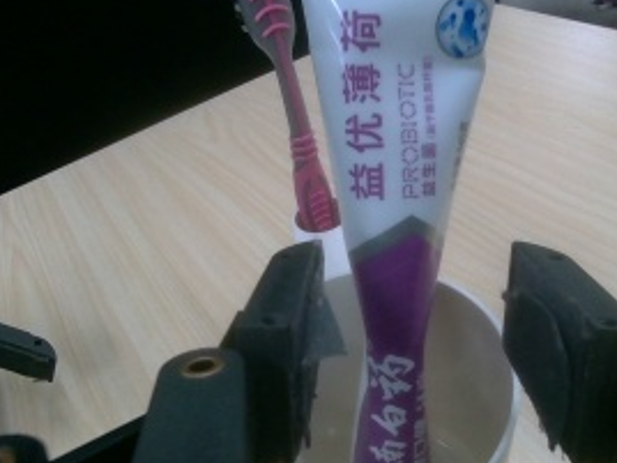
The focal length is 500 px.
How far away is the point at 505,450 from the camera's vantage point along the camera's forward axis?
106 mm

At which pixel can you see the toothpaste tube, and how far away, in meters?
(401, 201), 0.111 meters

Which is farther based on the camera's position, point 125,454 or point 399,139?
point 399,139

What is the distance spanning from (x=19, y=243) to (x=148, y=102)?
198mm

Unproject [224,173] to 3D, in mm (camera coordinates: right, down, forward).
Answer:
(-63, -44, 400)

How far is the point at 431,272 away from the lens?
0.387ft

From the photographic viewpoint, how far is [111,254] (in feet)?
1.17

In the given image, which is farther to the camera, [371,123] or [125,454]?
[371,123]

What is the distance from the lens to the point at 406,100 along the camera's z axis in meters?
0.11

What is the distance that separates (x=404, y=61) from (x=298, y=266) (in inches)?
1.96

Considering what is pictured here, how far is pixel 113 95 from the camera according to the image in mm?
506

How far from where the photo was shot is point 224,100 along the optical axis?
49.9 centimetres

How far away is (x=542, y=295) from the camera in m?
0.08

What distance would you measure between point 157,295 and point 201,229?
5.9 centimetres

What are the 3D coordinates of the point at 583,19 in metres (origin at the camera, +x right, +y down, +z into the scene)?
(1.140, -0.882, 1.966)

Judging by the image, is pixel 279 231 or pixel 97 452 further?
pixel 279 231

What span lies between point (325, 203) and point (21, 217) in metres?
0.33

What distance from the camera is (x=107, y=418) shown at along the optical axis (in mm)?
258
